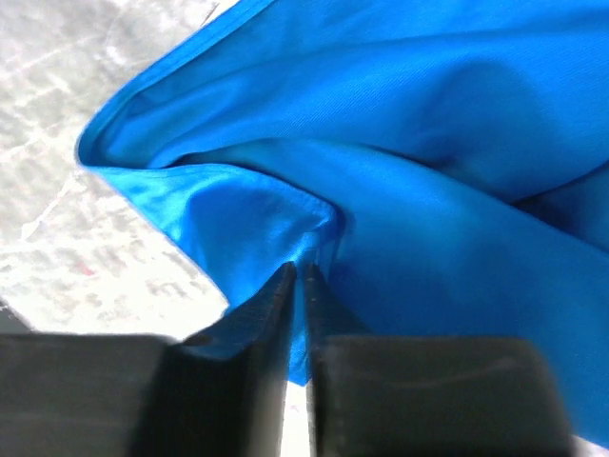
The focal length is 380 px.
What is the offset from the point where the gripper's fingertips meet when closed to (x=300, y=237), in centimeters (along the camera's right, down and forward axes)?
(0.0, -1.4, 1.0)

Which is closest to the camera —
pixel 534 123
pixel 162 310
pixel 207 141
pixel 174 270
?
pixel 534 123

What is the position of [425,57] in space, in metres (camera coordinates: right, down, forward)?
(0.030, -0.045, 0.098)

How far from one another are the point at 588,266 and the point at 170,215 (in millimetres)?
193

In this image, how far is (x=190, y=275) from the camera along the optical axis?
25.2cm

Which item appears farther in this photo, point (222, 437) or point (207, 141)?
point (207, 141)

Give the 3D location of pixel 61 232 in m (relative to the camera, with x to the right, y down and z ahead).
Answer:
(-0.183, 0.005, 0.271)

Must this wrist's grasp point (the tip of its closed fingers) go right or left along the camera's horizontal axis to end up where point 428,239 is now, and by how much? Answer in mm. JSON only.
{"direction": "right", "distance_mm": 45}

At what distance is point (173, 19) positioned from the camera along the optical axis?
0.173m

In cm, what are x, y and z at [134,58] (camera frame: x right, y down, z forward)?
(-9.0, -8.5, 18.8)

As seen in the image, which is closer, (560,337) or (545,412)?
(545,412)

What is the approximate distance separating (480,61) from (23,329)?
0.438m

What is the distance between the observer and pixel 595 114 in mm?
88

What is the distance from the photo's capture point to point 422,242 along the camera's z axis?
0.128 meters

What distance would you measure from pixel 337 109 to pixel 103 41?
5.77 inches

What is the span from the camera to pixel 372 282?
0.142 meters

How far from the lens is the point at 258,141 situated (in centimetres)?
16.9

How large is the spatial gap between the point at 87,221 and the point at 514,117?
0.264 meters

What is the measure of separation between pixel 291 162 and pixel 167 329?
0.197m

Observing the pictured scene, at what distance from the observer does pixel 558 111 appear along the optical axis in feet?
0.301

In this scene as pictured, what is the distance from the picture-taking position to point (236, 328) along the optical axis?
0.084m

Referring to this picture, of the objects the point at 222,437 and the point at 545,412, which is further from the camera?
the point at 222,437

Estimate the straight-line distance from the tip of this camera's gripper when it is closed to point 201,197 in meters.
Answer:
0.080

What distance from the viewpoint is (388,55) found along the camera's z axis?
4.11 inches

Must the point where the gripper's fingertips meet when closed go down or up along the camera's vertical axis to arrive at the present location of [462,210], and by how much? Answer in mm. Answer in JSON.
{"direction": "up", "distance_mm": 23}

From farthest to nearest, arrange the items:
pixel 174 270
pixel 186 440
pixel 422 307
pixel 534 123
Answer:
pixel 174 270
pixel 422 307
pixel 534 123
pixel 186 440

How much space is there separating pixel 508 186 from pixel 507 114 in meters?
0.026
